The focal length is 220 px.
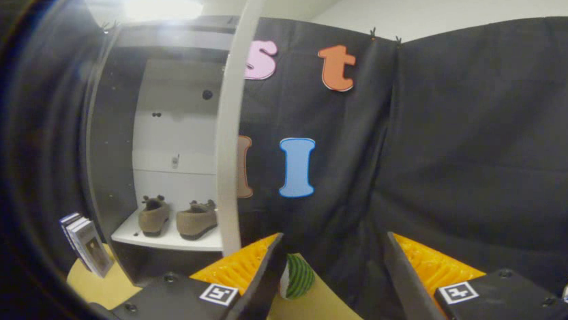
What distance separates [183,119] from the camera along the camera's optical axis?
28.91 inches

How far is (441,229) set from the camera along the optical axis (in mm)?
629

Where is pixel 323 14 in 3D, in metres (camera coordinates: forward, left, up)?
(1.494, -0.240, 1.401)

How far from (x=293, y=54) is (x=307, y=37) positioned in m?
0.11

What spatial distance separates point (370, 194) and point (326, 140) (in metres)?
0.35

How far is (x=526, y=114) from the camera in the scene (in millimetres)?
347

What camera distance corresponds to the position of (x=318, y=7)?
4.885 ft

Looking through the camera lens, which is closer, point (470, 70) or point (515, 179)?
point (515, 179)

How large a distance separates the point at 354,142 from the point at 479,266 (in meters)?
0.75

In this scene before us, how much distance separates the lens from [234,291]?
7.9cm

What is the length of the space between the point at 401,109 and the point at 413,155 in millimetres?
226

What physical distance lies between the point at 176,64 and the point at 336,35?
0.65m

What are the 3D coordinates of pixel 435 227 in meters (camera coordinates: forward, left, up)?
(0.654, -0.538, -0.303)

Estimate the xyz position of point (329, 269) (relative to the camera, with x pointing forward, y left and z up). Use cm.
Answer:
(99.7, -19.4, -63.9)

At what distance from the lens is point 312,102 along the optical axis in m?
0.83

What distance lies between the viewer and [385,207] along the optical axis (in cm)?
85.5

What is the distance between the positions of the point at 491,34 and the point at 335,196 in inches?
38.57

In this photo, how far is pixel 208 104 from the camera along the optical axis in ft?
2.48

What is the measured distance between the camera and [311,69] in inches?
31.69

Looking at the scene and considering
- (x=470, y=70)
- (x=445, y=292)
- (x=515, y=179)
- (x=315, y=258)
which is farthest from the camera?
(x=315, y=258)

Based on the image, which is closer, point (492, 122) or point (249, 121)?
point (492, 122)

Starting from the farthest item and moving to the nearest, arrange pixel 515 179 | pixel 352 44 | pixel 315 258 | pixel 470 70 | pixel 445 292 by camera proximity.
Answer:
pixel 315 258 → pixel 352 44 → pixel 470 70 → pixel 515 179 → pixel 445 292

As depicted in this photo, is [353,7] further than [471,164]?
Yes
